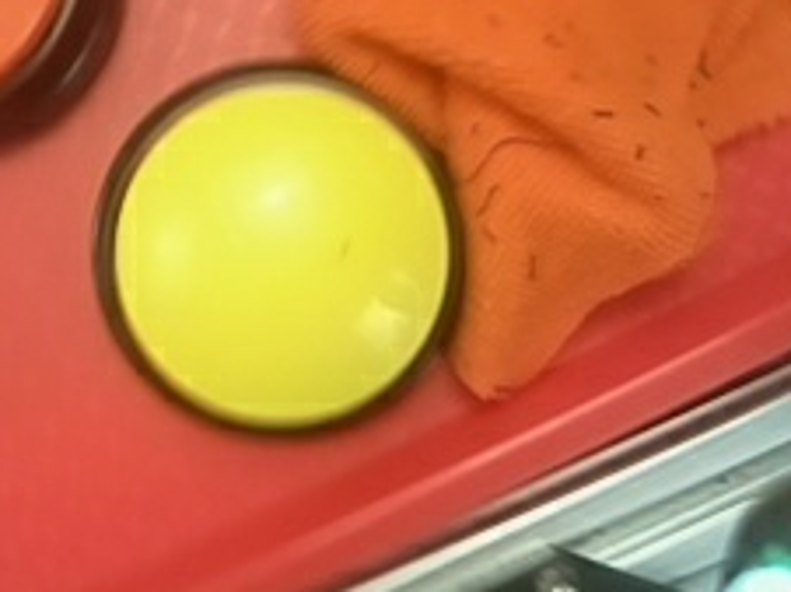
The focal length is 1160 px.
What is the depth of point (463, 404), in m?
0.271
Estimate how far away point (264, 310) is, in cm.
24.1
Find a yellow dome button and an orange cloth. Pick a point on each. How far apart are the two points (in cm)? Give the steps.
Yellow dome button: pixel (278, 253), depth ≈ 23.9 cm
Orange cloth: pixel (575, 50), depth ≈ 23.6 cm
Offset across the image ≈ 7.4 cm
Depth offset = 23.9 − 23.6 = 0.3 cm
Total distance = √(offset across the image² + depth offset²) = √(7.4² + 0.3²) = 7.4 cm
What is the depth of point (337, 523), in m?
0.263
